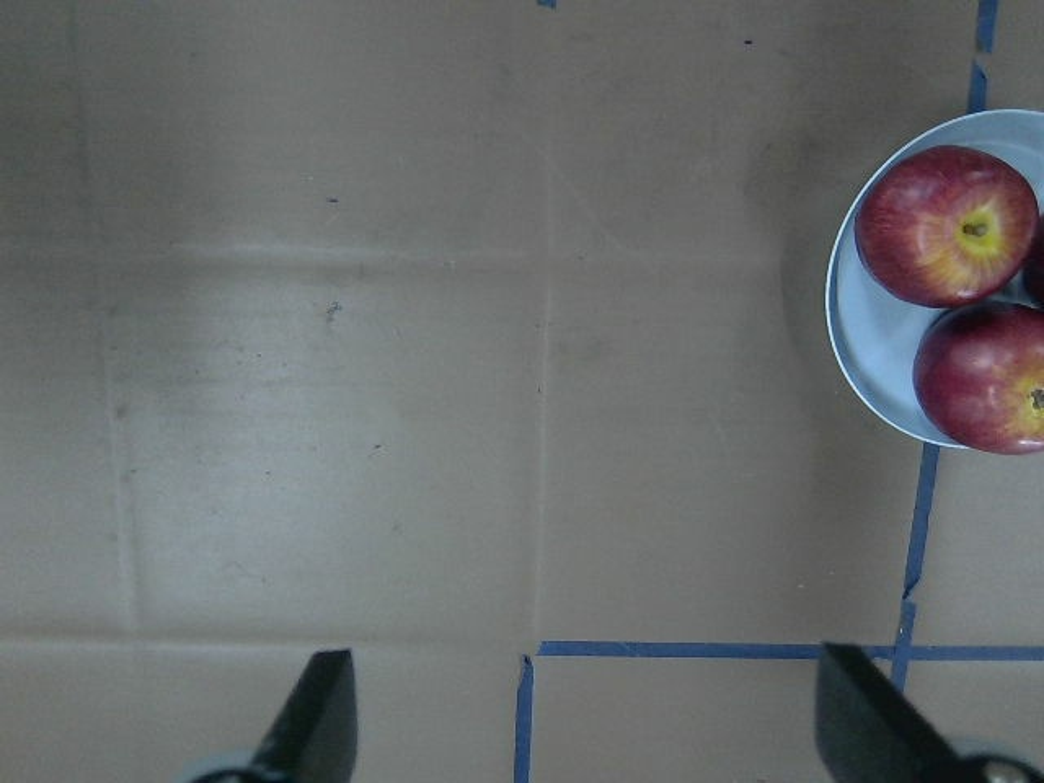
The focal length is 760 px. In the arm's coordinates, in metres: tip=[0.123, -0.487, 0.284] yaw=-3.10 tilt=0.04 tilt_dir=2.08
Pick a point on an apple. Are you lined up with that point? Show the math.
Apple: at (948, 221)
Where the gripper would land: (540, 425)
Error right in the image ≈ 0.190 m
Error up in the image ≈ 0.107 m
Image right, in the arm's axes = (cos(yaw), sin(yaw)) = (cos(-3.10), sin(-3.10)) = (-0.999, -0.042)
Image up, in the arm's axes = (-sin(yaw), cos(yaw)) = (0.042, -0.999)
Move = error right · image right + error up · image up = 0.190 · (-0.999, -0.042) + 0.107 · (0.042, -0.999) = (-0.185, -0.115) m
New position = tip + move = (0.123, -0.487) + (-0.185, -0.115) = (-0.062, -0.602) m
Distance to move = √((-0.185)² + (-0.115)²) = 0.218 m
Lined up (within 0.02 m)? 0.218 ≥ 0.02, so no
